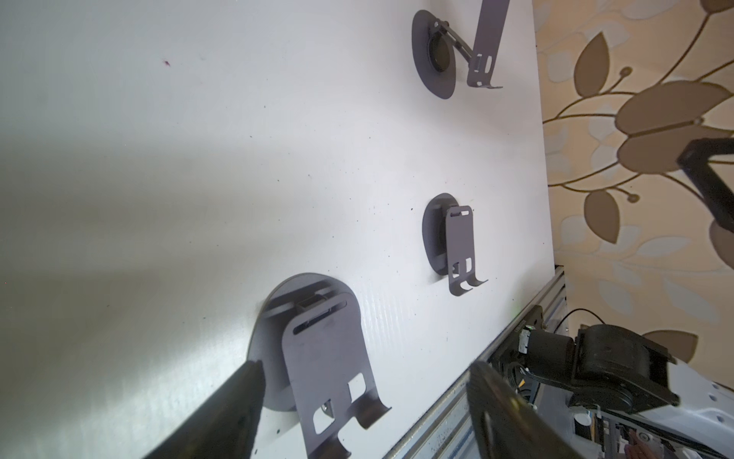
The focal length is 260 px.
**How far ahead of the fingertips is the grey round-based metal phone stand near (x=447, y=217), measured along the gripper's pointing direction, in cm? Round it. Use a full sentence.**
The gripper's remaining advance to be level with the grey round-based metal phone stand near (x=447, y=217) is 17 cm.

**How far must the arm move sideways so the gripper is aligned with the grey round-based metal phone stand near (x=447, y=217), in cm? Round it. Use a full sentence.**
The lateral move that lines the hand up with the grey round-based metal phone stand near (x=447, y=217) is 8 cm to the right.

